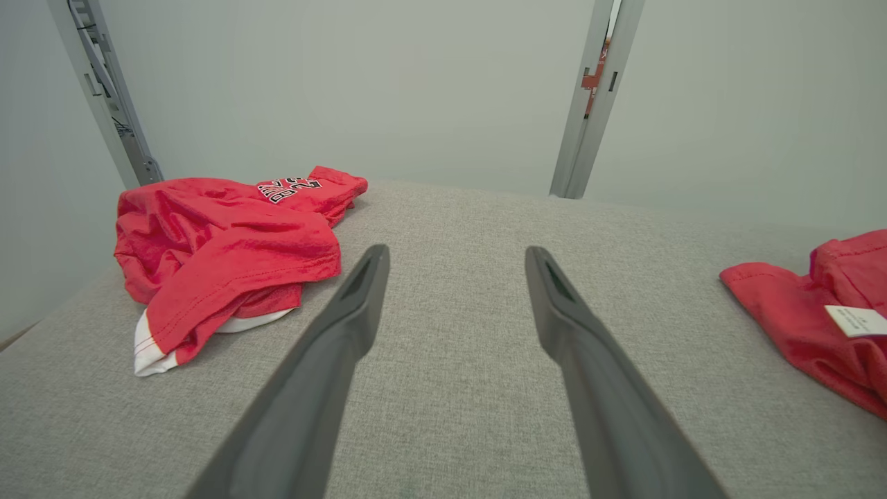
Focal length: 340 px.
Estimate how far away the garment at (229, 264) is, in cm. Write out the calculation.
Physical span ≈ 15.3 cm
Edge pixels: (125, 283), (338, 246)
Span in pixels = sqrt((338 - 125)^2 + (283 - 246)^2) = 216 px
Depth = focal length * physical span / span in pixels = 340 * 15.3 / 216 = 24.1 cm
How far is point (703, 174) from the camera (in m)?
0.69
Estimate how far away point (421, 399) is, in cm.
19.6
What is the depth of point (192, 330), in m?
0.21
